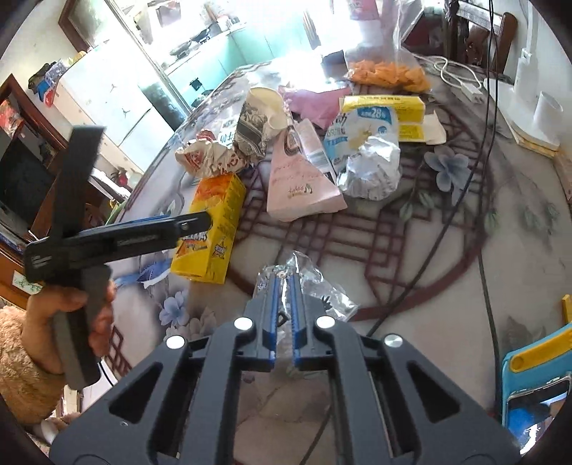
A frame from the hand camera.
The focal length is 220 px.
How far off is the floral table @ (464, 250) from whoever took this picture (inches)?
That's 6.5 inches.
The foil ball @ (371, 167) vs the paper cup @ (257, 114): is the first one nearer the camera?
Yep
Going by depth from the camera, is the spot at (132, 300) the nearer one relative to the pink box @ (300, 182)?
Nope
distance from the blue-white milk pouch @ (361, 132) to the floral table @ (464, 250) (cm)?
They're about 18.2 centimetres apart.
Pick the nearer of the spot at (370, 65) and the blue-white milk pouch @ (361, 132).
That would be the blue-white milk pouch @ (361, 132).
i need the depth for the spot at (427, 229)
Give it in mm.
Looks like 190 millimetres.
